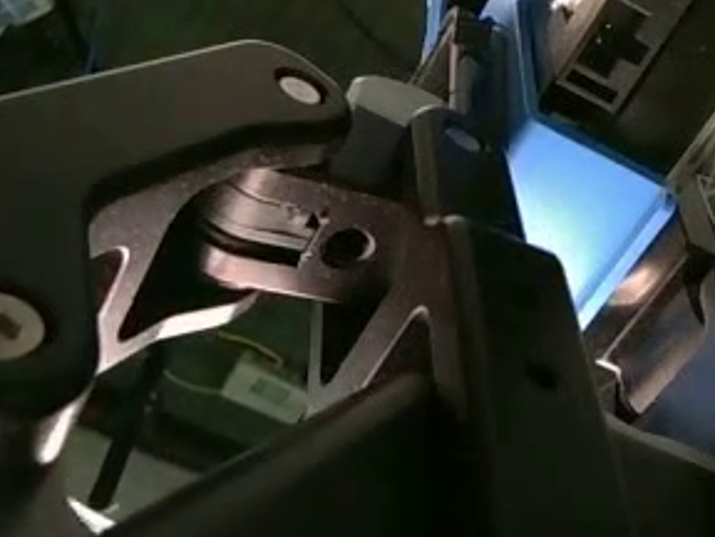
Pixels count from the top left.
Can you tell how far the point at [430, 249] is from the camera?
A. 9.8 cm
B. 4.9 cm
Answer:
A. 9.8 cm
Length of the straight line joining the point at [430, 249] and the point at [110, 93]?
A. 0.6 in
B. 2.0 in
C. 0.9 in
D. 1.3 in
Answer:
D. 1.3 in
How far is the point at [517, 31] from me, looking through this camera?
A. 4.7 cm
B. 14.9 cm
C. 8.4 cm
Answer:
B. 14.9 cm
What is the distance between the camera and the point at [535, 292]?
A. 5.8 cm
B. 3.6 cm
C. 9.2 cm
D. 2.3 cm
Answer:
C. 9.2 cm
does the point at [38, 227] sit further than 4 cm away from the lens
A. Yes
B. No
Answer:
A. Yes
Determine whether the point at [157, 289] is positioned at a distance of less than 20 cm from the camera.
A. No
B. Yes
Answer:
B. Yes
